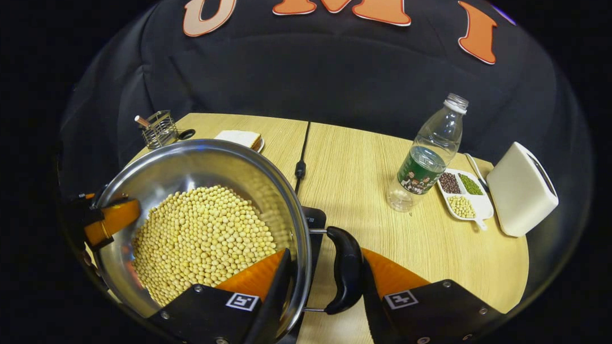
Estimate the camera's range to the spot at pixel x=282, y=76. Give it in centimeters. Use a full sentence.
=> The distance from the camera to the spot at pixel x=282, y=76 is 46.6 centimeters.
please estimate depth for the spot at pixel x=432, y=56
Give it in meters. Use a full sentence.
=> From where the picture was taken, the spot at pixel x=432, y=56 is about 0.311 meters away.
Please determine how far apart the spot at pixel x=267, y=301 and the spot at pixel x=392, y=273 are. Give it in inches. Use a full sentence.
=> The distance separating the spot at pixel x=267, y=301 and the spot at pixel x=392, y=273 is roughly 3.0 inches.
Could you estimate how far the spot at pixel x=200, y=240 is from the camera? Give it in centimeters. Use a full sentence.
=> Looking through the camera, the spot at pixel x=200, y=240 is about 17.0 centimeters away.
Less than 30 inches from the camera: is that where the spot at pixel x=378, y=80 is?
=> Yes
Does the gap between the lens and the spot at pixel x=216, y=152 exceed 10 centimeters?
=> Yes
